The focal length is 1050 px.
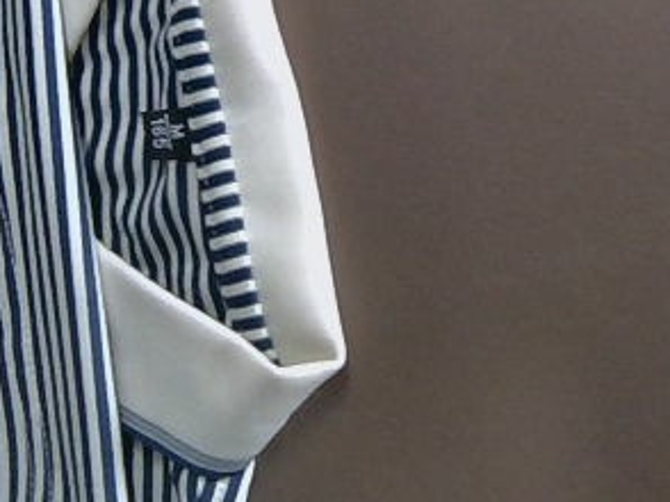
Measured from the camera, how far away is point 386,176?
0.937 ft

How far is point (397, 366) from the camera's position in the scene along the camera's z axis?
0.283 meters

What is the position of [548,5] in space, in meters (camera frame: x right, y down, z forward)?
(0.056, -0.065, 0.272)

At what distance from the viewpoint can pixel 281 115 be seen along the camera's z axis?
0.941ft

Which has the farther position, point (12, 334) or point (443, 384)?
point (12, 334)

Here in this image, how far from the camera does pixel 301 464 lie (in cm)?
29.1

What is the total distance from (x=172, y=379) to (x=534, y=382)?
0.097 metres

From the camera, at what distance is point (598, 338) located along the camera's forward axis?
26.6 centimetres

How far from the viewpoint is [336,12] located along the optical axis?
291mm

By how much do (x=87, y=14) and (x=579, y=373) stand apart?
0.561ft

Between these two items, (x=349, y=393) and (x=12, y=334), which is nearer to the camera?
(x=349, y=393)

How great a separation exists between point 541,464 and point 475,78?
3.97 inches

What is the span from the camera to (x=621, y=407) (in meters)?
0.264

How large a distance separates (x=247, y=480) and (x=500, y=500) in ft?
0.222

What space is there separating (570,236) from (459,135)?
40mm

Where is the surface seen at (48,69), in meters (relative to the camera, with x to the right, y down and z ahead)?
(-0.082, -0.052, 0.303)

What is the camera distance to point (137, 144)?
0.981 feet

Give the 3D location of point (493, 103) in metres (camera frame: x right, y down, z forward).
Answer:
(0.042, -0.039, 0.276)

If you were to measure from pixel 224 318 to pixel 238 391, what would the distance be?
0.022 m

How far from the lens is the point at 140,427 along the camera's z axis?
29.7 centimetres
